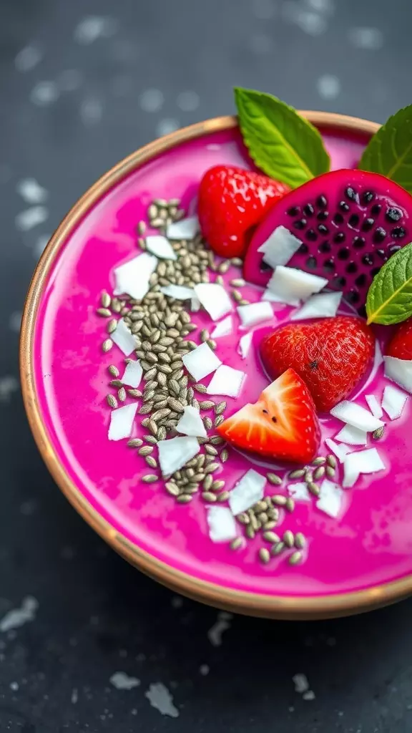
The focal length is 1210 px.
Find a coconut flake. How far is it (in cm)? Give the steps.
Location: (294, 284)
Edge pixels: (268, 283), (326, 284)
Apparent size = √((326 − 268)² + (284 − 283)²) = 58 px
Physical size ≈ 1.6 cm
Distance = focal length × physical size / apparent size = 1210 × 1.6 / 58 = 33.4 cm
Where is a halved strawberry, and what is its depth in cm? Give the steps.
Location: (277, 422)
Edge pixels: (224, 438), (315, 410)
Apparent size = √((315 − 224)² + (438 − 410)²) = 95 px
Physical size ≈ 2.5 cm
Distance = focal length × physical size / apparent size = 1210 × 2.5 / 95 = 31.8 cm
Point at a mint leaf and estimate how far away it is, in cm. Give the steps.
Location: (280, 139)
Edge pixels: (234, 88), (315, 176)
Apparent size = √((315 − 234)² + (176 − 88)²) = 120 px
Physical size ≈ 3.5 cm
Distance = focal length × physical size / apparent size = 1210 × 3.5 / 120 = 35.3 cm
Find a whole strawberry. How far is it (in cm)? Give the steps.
Location: (322, 356)
Edge pixels: (260, 353), (370, 358)
Apparent size = √((370 − 260)² + (358 − 353)²) = 110 px
Physical size ≈ 3.0 cm
Distance = focal length × physical size / apparent size = 1210 × 3.0 / 110 = 33.0 cm
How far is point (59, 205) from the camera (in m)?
0.414
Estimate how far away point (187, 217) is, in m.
0.357
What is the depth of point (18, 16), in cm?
43.4
